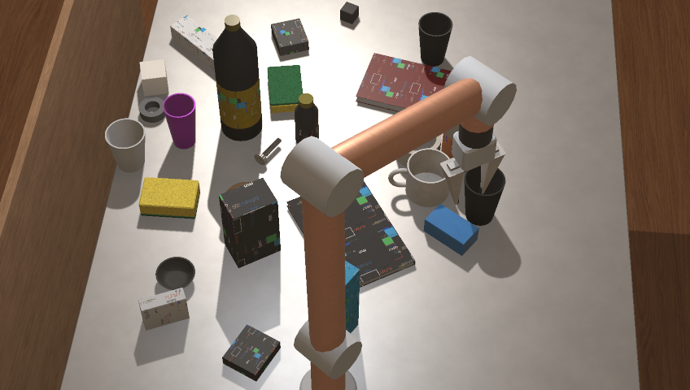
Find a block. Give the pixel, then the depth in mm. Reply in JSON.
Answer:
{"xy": [451, 229], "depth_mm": 2381}

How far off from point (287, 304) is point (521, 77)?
77.1 cm

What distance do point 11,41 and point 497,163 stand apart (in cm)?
219.7

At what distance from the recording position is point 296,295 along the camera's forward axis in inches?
91.89

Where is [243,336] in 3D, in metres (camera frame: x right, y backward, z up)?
(-0.187, -2.250, -0.262)

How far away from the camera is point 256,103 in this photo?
2.502m

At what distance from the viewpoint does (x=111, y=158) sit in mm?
3043

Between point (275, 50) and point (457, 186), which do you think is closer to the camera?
point (457, 186)

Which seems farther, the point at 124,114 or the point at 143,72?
the point at 124,114

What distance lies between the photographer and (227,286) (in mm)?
2345

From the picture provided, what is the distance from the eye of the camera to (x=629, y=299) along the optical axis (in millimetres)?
2334

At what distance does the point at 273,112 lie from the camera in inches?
102.76

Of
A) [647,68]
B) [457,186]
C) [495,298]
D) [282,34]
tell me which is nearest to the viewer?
[457,186]

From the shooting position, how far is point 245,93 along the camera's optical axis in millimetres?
2453

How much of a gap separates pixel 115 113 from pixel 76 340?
91.8 centimetres

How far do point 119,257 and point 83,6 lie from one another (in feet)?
2.078

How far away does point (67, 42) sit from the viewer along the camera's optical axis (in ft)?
8.486

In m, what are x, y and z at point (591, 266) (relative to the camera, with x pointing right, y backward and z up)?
(0.482, -2.379, -0.141)
